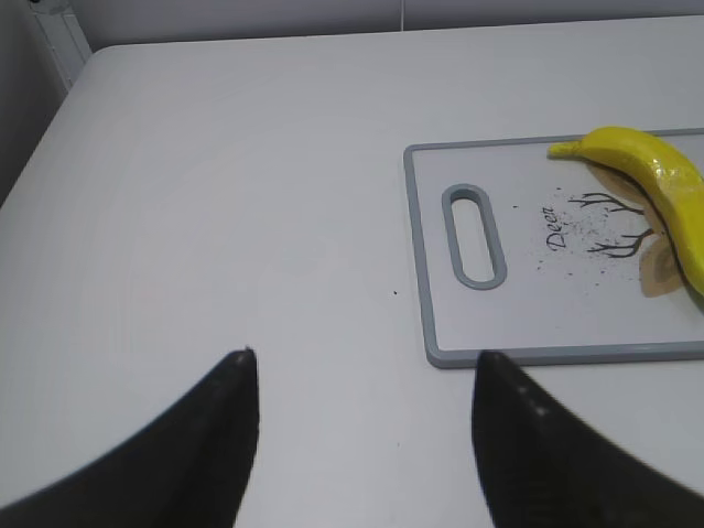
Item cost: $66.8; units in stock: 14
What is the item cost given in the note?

The item cost is $66.8.

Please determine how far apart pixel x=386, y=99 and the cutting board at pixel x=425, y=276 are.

approx. 0.234 meters

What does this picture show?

It shows a banana lying on a grey-rimmed white cutting board on a white table, with two dark gripper fingers in the foreground.

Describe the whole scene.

A white table holds a white cutting board with a grey rim and a grey-edged handle slot, printed with a deer picture and the word "Deer". A yellow banana lies on the board at the right, partly out of view. Two dark gripper fingers show at the bottom of the photo.

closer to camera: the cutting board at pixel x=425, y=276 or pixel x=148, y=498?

pixel x=148, y=498

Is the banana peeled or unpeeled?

The banana is unpeeled.

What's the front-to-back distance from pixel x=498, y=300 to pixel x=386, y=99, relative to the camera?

approx. 0.167 meters

